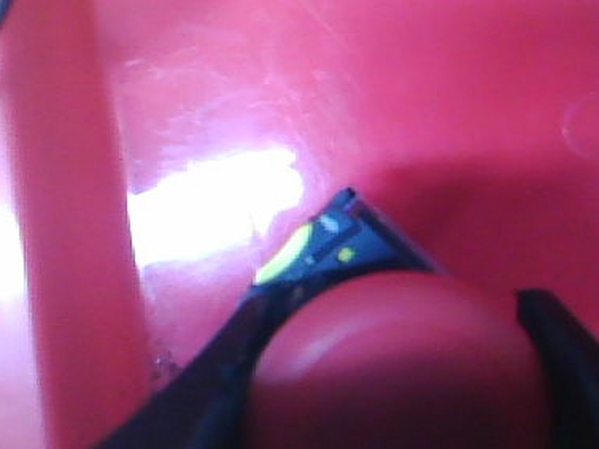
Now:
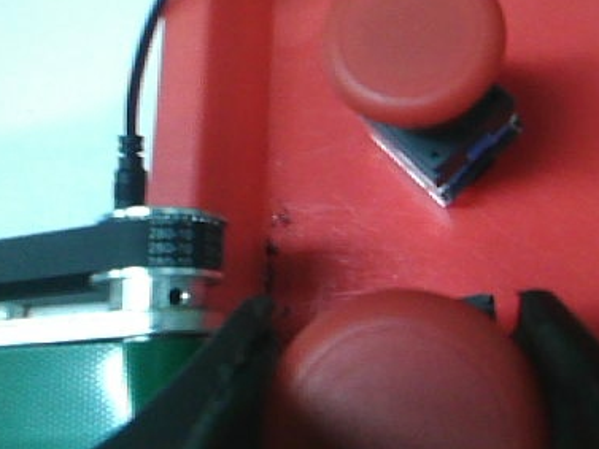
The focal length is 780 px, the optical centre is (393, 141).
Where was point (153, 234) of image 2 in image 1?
out of view
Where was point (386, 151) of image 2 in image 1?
hidden
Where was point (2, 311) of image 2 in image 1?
out of view
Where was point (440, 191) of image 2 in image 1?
hidden
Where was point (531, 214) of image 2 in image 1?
hidden
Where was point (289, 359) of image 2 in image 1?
on the gripper
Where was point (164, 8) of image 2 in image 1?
out of view
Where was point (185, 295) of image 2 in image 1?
out of view
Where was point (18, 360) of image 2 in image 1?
out of view
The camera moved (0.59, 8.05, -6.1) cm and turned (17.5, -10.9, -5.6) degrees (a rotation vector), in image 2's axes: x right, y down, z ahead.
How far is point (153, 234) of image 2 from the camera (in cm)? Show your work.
In image 1: out of view, so can't triangulate
Depth by eye ≈ 16.2 cm
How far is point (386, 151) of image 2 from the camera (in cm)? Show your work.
In image 1: hidden, so can't triangulate
Depth by eye ≈ 23.0 cm
